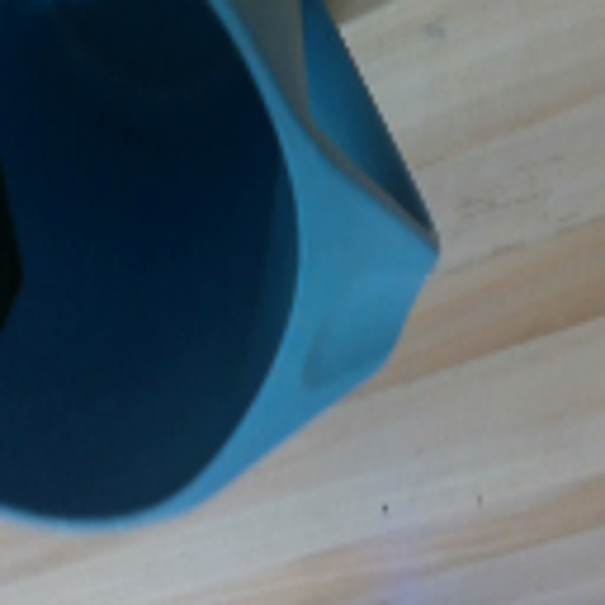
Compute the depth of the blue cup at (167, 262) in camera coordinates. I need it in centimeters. Around 14.4 centimeters.
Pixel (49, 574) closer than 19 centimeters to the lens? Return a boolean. false
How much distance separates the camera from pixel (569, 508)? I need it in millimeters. Estimated at 286 millimeters.
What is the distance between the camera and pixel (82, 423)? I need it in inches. Its depth is about 4.6 inches.
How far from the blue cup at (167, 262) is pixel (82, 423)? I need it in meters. It comes to 0.038 meters.
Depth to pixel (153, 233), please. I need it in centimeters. Close to 15.1 centimeters.
